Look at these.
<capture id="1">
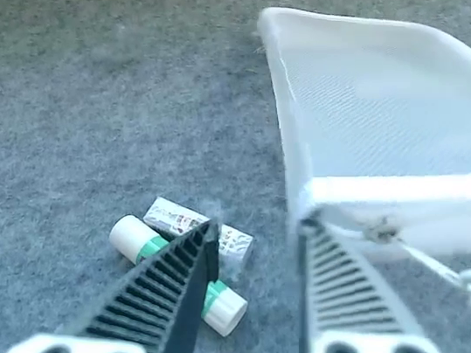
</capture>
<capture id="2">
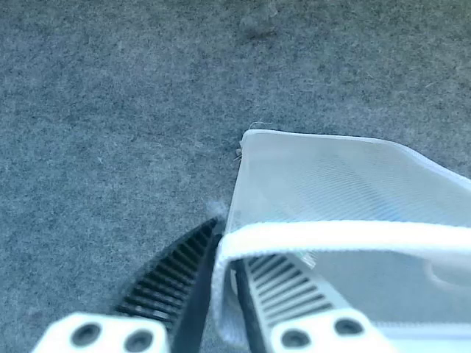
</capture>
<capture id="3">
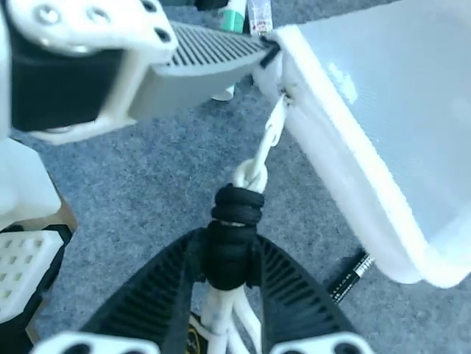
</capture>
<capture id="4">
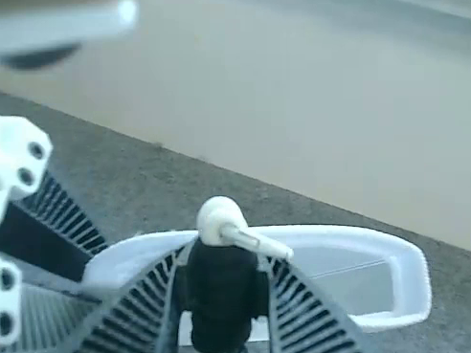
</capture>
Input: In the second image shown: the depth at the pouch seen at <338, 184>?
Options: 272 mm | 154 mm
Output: 272 mm
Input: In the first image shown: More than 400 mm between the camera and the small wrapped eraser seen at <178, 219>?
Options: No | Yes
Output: No
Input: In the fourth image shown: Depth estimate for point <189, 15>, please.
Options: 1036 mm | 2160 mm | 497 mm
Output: 497 mm
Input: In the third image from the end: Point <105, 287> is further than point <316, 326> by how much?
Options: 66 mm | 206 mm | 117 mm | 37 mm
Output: 206 mm
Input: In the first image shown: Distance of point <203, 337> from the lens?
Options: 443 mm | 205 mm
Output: 205 mm
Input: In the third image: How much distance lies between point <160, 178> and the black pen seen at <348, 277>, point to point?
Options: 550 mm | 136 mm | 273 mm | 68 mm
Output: 136 mm
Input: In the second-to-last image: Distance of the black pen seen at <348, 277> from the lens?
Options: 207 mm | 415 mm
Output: 207 mm
